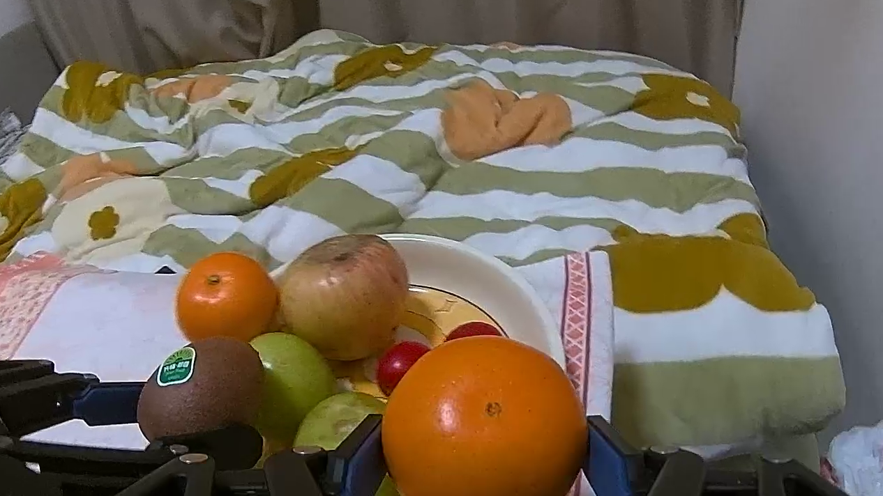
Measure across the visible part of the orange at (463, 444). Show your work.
True span ~ 5.0 cm
Edges: (393, 479), (573, 390)
Span in pixels = sqrt((573 - 393)**2 + (479 - 390)**2) = 201 px
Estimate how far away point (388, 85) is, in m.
1.008
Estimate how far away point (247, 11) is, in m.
1.154
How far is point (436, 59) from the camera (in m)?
1.049
